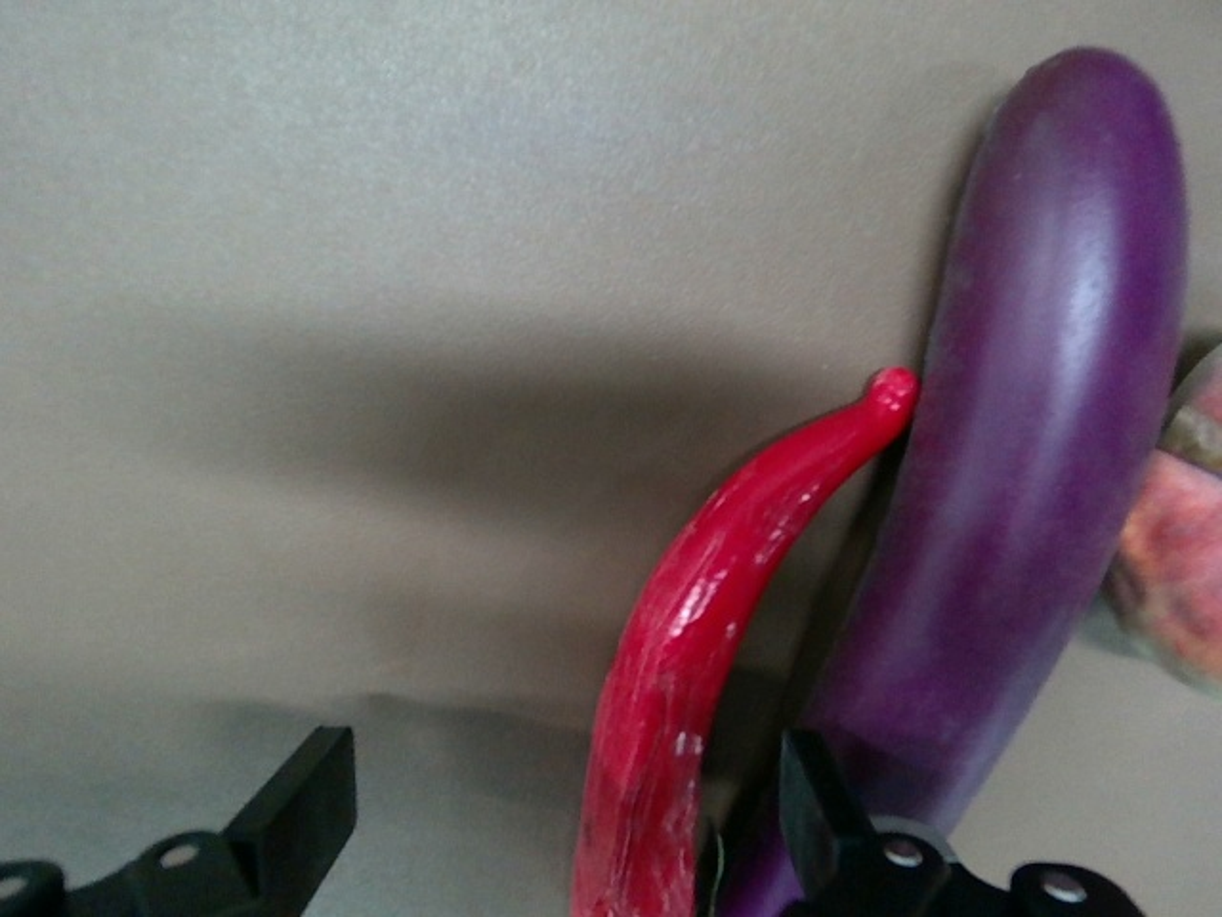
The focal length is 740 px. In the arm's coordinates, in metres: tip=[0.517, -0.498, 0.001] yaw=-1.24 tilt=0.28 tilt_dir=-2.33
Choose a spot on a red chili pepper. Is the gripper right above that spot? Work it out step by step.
Red chili pepper: at (634, 870)
Spot straight below the gripper: (567, 719)
Error right in the picture: about 0.012 m
Error up in the picture: about -0.021 m
Picture right, in the arm's axes = (cos(yaw), sin(yaw)) = (cos(-1.24), sin(-1.24)) = (0.325, -0.946)
Picture up, in the arm's axes = (-sin(yaw), cos(yaw)) = (0.946, 0.325)
Move = error right * picture right + error up * picture up = 0.012 * (0.325, -0.946) + (-0.021) * (0.946, 0.325) = (-0.016, -0.018) m
New position = tip + move = (0.517, -0.498) + (-0.016, -0.018) = (0.501, -0.516) m
Length of the move = sqrt((-0.016)^2 + (-0.018)^2) = 0.024 m
Lined up (within 0.02 m)? 0.024 >= 0.02, so no
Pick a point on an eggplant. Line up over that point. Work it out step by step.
Eggplant: at (1054, 339)
Spot straight below the gripper: (567, 719)
Error right in the picture: about 0.082 m
Error up in the picture: about 0.091 m
Picture right, in the arm's axes = (cos(yaw), sin(yaw)) = (cos(-1.24), sin(-1.24)) = (0.325, -0.946)
Picture up, in the arm's axes = (-sin(yaw), cos(yaw)) = (0.946, 0.325)
Move = error right * picture right + error up * picture up = 0.082 * (0.325, -0.946) + 0.091 * (0.946, 0.325) = (0.113, -0.048) m
New position = tip + move = (0.517, -0.498) + (0.113, -0.048) = (0.630, -0.546) m
Length of the move = sqrt(0.113^2 + (-0.048)^2) = 0.123 m
Lined up to begin with (within 0.02 m)? 0.123 >= 0.02, so no
